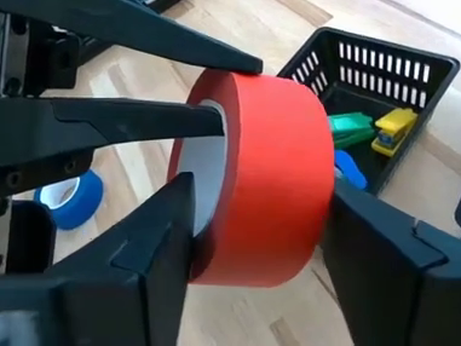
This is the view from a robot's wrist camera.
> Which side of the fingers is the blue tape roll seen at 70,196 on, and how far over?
It comes to 14.8 cm to the left.
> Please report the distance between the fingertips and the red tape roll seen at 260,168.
The red tape roll seen at 260,168 is 2.6 cm away.
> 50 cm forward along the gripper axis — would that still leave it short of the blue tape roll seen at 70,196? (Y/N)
N.
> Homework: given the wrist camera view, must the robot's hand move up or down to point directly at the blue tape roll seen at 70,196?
Go down.
